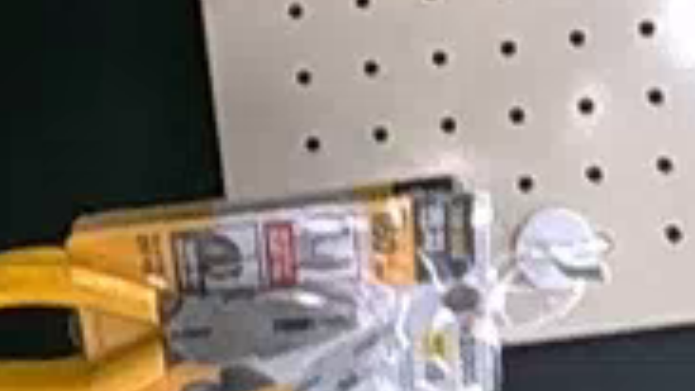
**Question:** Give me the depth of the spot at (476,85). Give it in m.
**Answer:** Approximately 0.364 m.

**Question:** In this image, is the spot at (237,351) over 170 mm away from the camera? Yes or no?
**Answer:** Yes.

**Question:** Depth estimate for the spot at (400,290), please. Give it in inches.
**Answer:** Approximately 10.5 in.

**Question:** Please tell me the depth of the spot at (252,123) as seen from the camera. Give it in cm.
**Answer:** Approximately 36.0 cm.

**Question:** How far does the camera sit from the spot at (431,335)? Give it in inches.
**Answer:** Approximately 10.6 in.

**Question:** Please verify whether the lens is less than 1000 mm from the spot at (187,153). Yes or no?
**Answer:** Yes.

